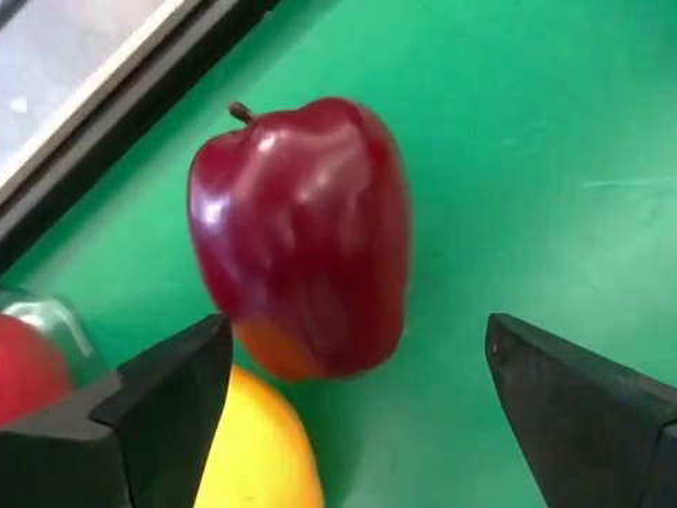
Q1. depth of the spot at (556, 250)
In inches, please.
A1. Roughly 6.2 in from the viewpoint.

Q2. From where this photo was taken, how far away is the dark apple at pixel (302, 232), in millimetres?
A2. About 106 mm from the camera.

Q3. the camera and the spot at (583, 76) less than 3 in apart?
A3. No

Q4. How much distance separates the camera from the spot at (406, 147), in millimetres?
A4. Its depth is about 170 mm.

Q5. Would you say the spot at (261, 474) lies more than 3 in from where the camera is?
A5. Yes

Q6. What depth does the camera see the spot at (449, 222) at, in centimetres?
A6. The depth is 16.4 cm.

